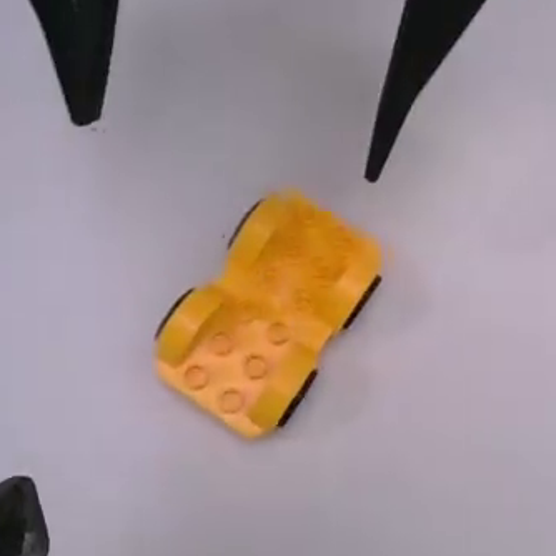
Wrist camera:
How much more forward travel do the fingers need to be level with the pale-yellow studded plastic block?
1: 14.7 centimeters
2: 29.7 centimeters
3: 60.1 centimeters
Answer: 1
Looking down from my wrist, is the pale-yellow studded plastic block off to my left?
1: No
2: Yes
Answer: 2
